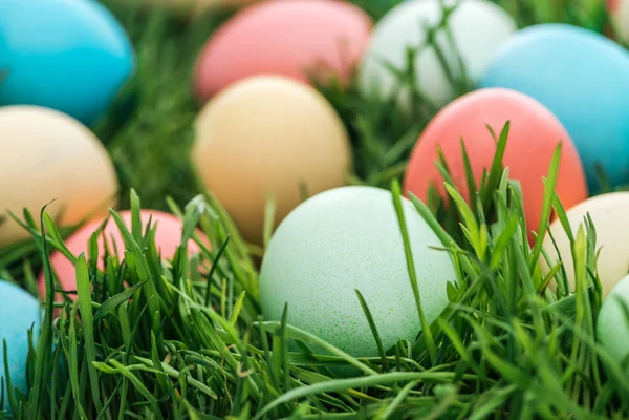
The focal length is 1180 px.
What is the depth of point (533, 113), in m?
0.32
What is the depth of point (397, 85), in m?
0.39
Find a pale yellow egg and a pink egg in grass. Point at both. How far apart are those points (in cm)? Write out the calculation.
Pale yellow egg: at (269, 147), depth ≈ 36.6 cm
Pink egg in grass: at (111, 231), depth ≈ 32.7 cm
Offset across the image ≈ 4.9 cm
Depth offset = 36.6 − 32.7 = 3.9 cm
Straight-line distance = √(offset across the image² + depth offset²) = √(4.9² + 3.9²) = 6.3 cm
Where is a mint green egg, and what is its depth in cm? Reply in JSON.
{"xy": [348, 265], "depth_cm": 28.3}
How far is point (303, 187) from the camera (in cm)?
36.0
